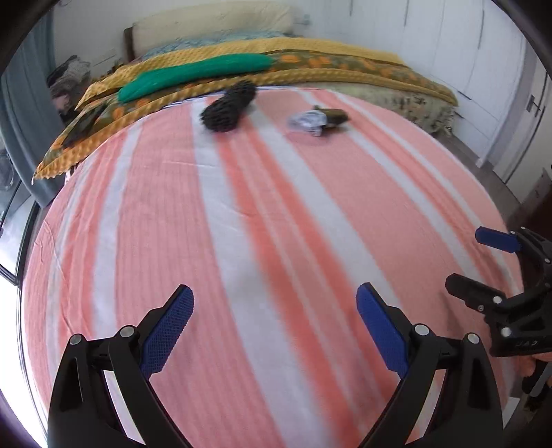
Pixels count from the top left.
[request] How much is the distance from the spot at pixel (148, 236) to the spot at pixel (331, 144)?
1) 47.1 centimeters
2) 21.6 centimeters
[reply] 2
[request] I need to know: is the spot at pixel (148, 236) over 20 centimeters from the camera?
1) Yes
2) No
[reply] 2
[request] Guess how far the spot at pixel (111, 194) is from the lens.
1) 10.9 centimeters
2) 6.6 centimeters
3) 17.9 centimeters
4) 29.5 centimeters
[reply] 3
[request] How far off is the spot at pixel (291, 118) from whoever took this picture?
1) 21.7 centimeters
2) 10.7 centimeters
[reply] 1
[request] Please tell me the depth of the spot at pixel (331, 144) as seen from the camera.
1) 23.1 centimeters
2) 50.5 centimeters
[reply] 1
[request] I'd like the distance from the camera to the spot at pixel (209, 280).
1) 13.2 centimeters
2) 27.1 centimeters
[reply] 1
